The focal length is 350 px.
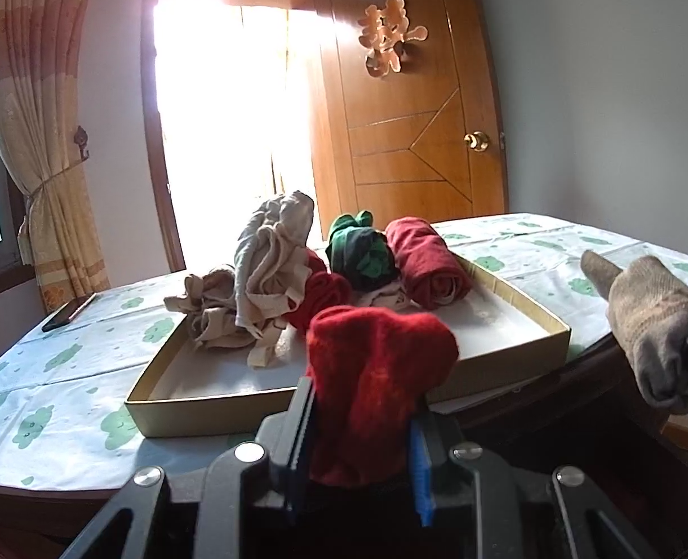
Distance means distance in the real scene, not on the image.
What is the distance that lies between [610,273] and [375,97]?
4.114 feet

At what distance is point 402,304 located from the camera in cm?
32.6

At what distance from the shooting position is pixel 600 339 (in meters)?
0.215

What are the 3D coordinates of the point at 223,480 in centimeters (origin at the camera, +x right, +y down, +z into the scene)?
(-2.7, 4.4, 6.4)

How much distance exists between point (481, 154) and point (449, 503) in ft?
3.629

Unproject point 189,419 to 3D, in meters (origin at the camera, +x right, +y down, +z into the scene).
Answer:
(-0.095, 0.083, 0.183)

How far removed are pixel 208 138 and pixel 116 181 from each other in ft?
6.279

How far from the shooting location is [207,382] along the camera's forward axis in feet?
0.806

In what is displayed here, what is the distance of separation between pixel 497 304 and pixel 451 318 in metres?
0.048

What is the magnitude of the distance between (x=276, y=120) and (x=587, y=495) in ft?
10.999

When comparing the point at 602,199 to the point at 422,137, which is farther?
the point at 422,137

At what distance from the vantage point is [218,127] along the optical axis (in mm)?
2644

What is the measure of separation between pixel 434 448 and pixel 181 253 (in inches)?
50.15

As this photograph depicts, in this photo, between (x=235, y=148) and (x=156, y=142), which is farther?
(x=235, y=148)

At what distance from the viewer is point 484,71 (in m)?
0.868

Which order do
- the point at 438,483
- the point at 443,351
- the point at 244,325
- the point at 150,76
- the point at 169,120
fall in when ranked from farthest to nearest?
1. the point at 169,120
2. the point at 150,76
3. the point at 244,325
4. the point at 443,351
5. the point at 438,483

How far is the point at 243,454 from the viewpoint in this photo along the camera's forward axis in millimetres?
74

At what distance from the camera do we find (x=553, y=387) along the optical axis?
193 mm

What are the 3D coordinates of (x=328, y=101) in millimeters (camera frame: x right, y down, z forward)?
(-73, -787, 1379)

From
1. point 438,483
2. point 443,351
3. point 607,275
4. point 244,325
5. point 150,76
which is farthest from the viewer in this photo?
point 150,76

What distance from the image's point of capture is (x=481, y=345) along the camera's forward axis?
0.247m

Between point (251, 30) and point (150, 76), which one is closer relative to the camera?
point (150, 76)

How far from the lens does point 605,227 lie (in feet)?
2.508
